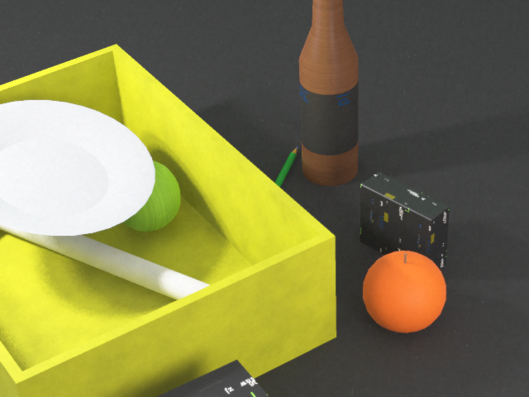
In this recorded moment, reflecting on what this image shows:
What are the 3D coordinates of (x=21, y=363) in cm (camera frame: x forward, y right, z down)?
(117.1, -22.0, 15.0)

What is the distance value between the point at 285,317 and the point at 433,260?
18.3 centimetres

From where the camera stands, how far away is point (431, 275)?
3.777ft

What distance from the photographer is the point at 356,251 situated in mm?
1280

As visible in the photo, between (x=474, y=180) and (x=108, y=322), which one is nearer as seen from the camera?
(x=108, y=322)

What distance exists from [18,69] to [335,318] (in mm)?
609

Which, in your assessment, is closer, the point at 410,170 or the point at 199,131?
the point at 199,131

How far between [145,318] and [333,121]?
0.366 metres

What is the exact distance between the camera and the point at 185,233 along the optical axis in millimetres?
1308

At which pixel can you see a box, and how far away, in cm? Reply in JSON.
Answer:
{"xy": [402, 219], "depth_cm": 122.6}

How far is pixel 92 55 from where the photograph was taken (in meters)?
1.366

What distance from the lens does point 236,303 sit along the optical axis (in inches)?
42.66

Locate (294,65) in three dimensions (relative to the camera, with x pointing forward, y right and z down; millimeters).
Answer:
(1557, 36, -160)

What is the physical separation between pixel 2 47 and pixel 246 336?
67.1 centimetres

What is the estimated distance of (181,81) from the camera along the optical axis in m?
1.540

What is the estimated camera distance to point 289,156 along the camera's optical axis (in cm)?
139.8

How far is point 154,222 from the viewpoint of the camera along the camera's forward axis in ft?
4.199
